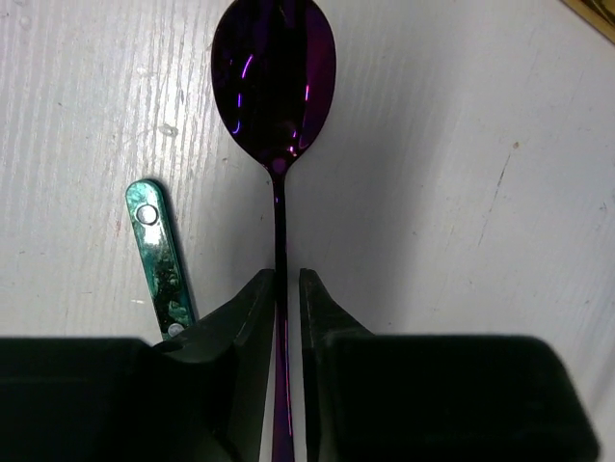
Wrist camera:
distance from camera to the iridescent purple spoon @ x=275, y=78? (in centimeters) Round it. 12 cm from the camera.
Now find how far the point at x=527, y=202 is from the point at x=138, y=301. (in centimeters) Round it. Close to 16 cm.
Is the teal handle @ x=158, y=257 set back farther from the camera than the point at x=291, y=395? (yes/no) no
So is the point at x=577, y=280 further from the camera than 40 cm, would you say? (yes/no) no
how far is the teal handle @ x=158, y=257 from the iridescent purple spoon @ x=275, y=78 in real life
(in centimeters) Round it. That's roughly 7 cm.
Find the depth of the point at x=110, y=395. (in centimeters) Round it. About 3 cm.
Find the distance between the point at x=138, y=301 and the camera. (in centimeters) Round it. The depth is 14 cm.
